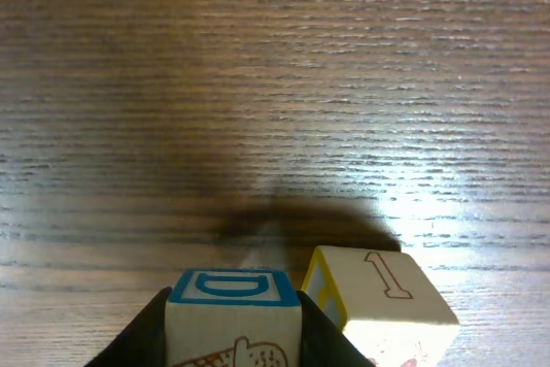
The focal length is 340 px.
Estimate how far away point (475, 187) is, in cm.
10.1
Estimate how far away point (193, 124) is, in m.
0.088
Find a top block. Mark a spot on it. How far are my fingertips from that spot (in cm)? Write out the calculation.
Where the fingertips would meet: pixel (230, 307), depth ~ 9.5 cm
Top block: pixel (211, 287), depth ~ 8.4 cm
Ahead = object depth - fingertip depth = 8.4 - 9.5 = -1.1 cm
Right of the fingertips ~ -0.5 cm
Down from the fingertips ~ -0.9 cm
Straight-line distance = sqrt(ahead**2 + right**2 + down**2) = sqrt((-1.1)**2 + (-0.5)**2 + (-0.9)**2) = 1.5 cm
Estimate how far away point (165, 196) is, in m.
0.098
